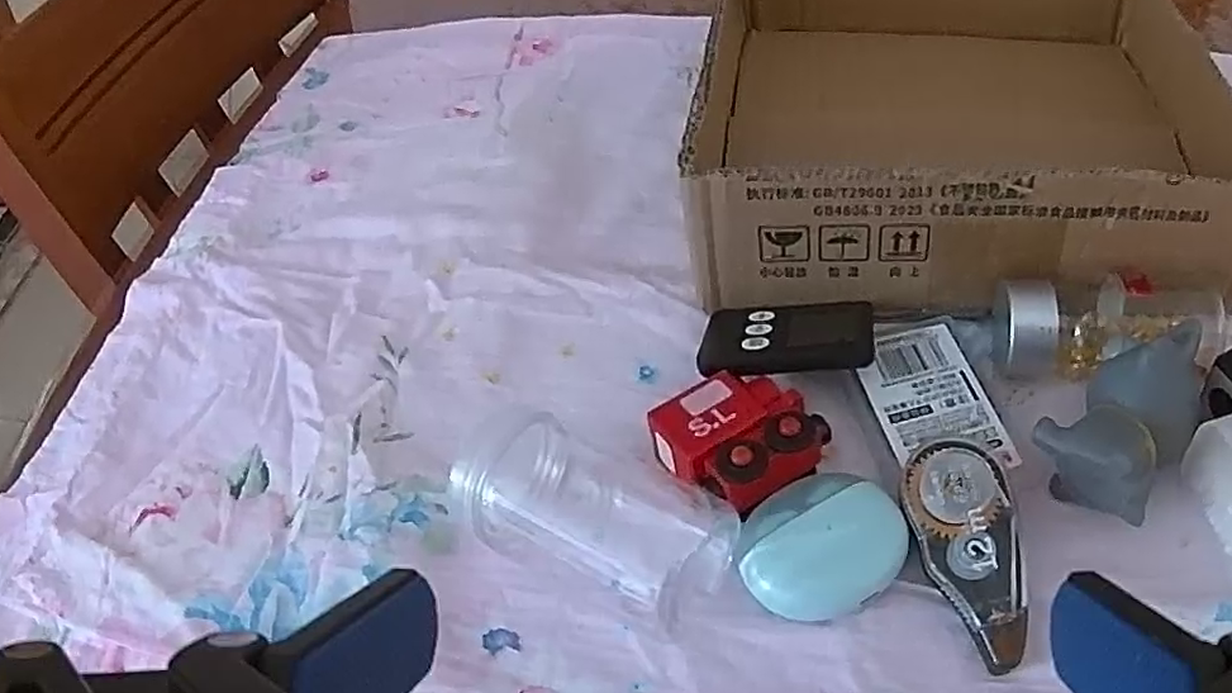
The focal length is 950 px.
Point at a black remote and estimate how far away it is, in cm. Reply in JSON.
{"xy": [789, 336], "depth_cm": 37.7}
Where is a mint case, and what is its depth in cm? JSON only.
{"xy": [821, 545], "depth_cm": 31.0}
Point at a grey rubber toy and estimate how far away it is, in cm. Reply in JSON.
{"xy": [1125, 437], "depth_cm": 31.0}
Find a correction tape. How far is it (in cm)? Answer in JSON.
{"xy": [966, 532], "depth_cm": 31.2}
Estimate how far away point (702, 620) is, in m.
0.313
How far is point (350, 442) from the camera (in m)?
0.363
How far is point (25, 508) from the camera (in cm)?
33.9
